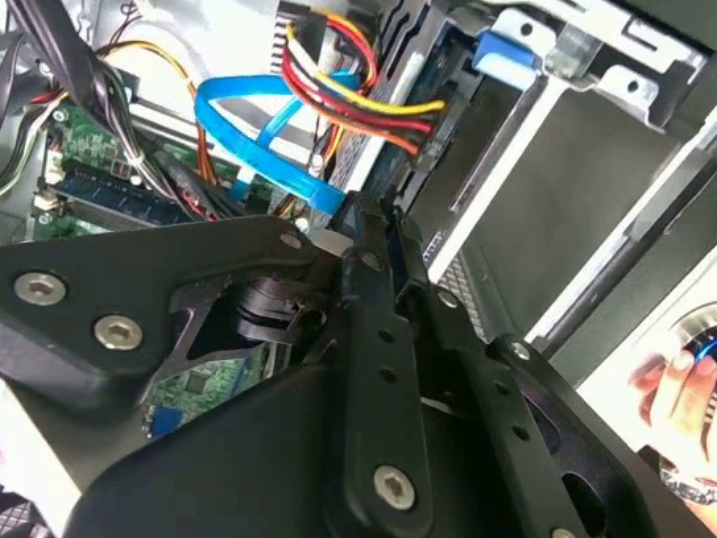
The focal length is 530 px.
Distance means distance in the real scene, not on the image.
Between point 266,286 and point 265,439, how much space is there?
0.133 ft

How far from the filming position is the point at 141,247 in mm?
85

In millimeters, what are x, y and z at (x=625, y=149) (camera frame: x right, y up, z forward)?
(101, 45, 199)

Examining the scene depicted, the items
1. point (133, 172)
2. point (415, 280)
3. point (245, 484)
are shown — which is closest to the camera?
point (245, 484)

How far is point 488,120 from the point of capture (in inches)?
6.18

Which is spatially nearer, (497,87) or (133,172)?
(497,87)

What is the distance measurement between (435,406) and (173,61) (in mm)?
246

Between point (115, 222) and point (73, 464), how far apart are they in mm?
282

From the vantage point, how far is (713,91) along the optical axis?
138mm

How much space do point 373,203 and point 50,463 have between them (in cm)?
10.5

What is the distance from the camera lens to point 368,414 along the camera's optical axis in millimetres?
72

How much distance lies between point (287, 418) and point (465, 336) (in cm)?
5.3

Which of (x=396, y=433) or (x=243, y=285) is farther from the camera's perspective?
(x=243, y=285)

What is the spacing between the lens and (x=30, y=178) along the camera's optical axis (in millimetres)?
315

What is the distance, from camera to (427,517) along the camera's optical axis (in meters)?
0.06

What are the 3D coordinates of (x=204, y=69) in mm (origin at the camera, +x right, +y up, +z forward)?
(-87, 113, 290)

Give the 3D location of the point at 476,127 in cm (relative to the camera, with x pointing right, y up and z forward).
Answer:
(3.6, 4.3, 15.8)

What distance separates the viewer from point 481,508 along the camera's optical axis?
0.08m

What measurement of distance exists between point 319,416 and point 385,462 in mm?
15

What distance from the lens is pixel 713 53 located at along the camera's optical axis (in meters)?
0.13

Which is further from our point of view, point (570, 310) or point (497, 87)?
point (570, 310)

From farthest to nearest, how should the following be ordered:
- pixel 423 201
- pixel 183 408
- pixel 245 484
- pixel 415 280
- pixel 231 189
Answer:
pixel 183 408, pixel 231 189, pixel 423 201, pixel 415 280, pixel 245 484

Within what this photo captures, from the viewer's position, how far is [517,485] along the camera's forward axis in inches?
2.85
